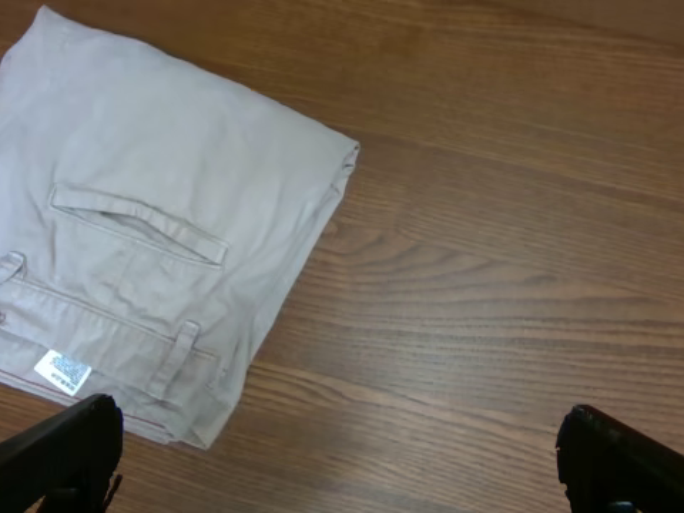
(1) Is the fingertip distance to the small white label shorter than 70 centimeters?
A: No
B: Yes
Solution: B
